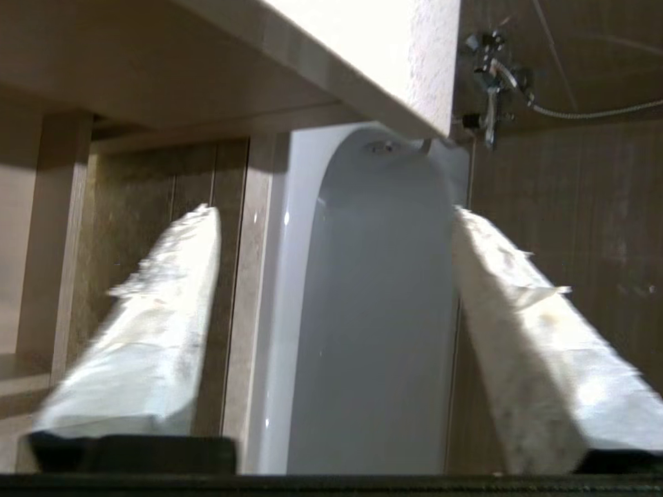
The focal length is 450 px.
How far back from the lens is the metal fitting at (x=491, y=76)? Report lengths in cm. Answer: The camera is 77.5 cm from the metal fitting at (x=491, y=76).
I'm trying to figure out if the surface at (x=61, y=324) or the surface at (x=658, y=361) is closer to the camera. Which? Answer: The surface at (x=61, y=324), I think.
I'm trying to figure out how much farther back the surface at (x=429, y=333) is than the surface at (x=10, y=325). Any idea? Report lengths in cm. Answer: The gap is 48.8 cm.
